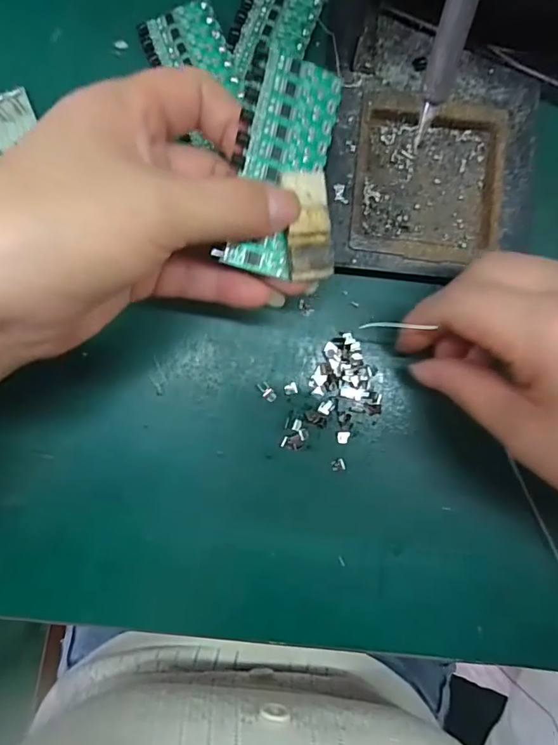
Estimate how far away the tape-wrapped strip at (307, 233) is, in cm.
18.4
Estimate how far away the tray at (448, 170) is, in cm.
22.8
